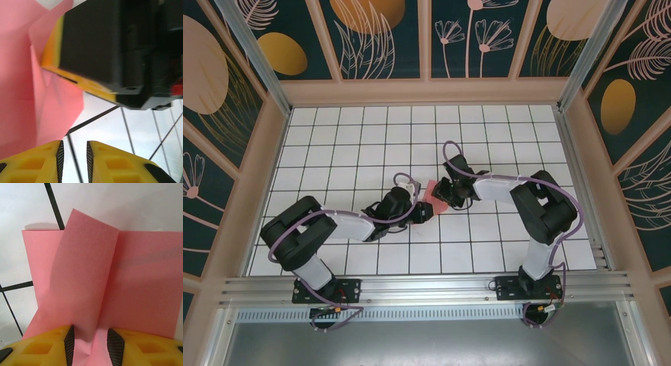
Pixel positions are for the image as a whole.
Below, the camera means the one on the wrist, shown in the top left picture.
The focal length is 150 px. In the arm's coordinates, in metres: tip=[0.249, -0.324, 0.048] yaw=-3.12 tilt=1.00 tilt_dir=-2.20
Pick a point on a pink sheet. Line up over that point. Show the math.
Pink sheet: pixel (9, 95)
Where the gripper would land: (43, 144)
Gap right in the image ≈ -0.031 m
Gap up in the image ≈ 0.035 m
Image right, in the arm's axes = (cos(yaw), sin(yaw)) = (cos(-3.12), sin(-3.12)) = (-1.000, -0.022)
Image up, in the arm's axes = (-sin(yaw), cos(yaw)) = (0.022, -1.000)
Move = gap right × image right + gap up × image up = -0.031 × (-1.000, -0.022) + 0.035 × (0.022, -1.000) = (0.032, -0.034) m
Target = tip + move = (0.249, -0.324) + (0.032, -0.034) = (0.281, -0.358) m
Distance to move = √(0.032² + (-0.034)²) = 0.047 m
Lined up to begin with (within 0.02 m)? 0.047 ≥ 0.02, so no
